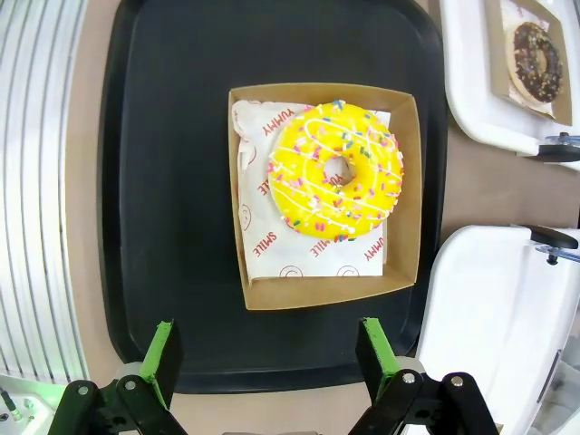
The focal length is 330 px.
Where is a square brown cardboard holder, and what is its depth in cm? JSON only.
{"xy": [265, 294], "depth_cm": 23.0}
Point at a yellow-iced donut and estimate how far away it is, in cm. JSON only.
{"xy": [323, 210], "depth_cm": 21.7}
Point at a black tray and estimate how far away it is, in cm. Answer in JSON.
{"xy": [179, 52], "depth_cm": 21.0}
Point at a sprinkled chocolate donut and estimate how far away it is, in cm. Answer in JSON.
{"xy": [535, 62], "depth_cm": 24.9}
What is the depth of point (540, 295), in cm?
32.9
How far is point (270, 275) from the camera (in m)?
0.241
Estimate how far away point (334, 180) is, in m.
0.231
